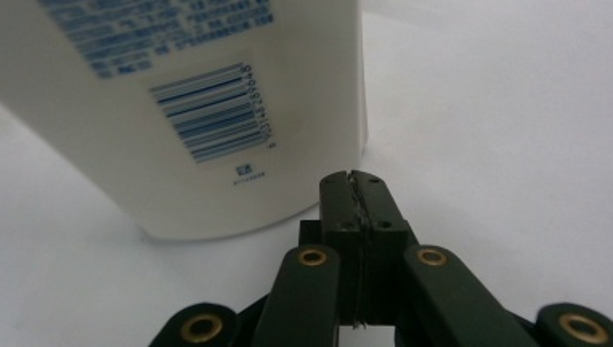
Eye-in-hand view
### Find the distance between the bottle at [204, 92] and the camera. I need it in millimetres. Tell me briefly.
Approximately 82 millimetres.

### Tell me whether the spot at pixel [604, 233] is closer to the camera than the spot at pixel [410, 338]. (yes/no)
No.

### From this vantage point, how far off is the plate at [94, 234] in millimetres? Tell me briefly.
This image doesn't seem to have a plate in it.

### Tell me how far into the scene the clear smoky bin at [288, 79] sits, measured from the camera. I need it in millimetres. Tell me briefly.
I can't find the clear smoky bin in this picture.

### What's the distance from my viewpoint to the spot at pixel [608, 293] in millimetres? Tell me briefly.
It's about 113 millimetres away.

